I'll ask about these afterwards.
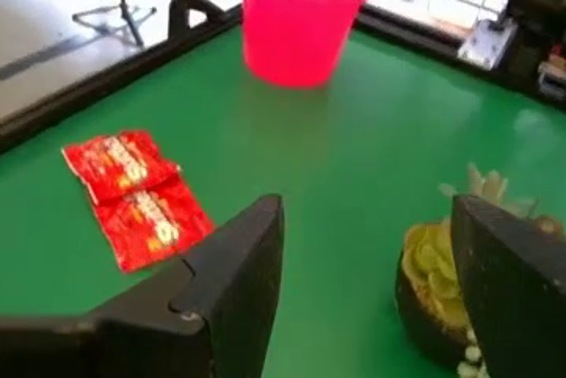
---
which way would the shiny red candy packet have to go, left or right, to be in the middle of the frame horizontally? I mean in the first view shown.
Right.
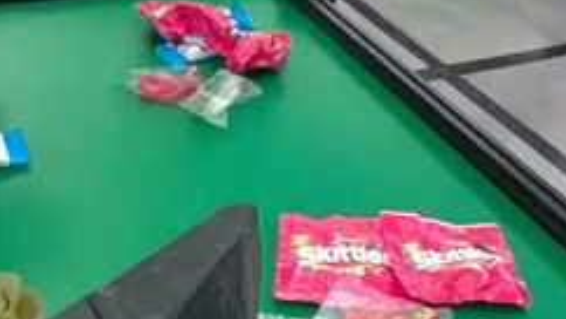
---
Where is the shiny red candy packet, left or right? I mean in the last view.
Right.
